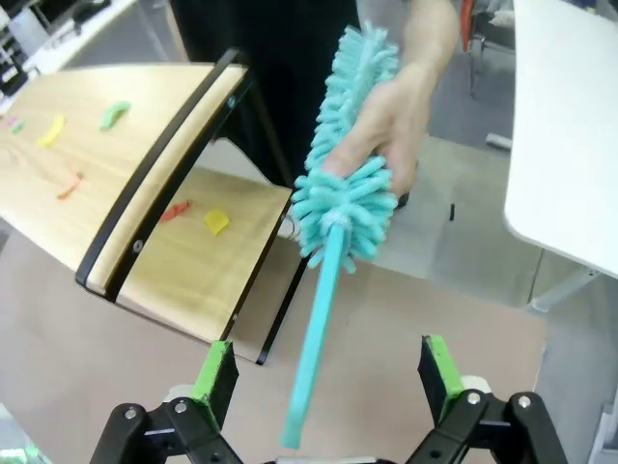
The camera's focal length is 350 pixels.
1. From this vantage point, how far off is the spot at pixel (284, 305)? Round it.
Close to 21 inches.
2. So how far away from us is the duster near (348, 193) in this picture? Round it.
Maybe 9 inches.
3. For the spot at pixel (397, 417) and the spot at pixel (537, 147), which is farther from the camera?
It's the spot at pixel (537, 147).
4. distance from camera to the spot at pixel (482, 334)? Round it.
Somewhere near 17 inches.
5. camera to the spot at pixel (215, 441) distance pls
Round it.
I'd say 3 inches.
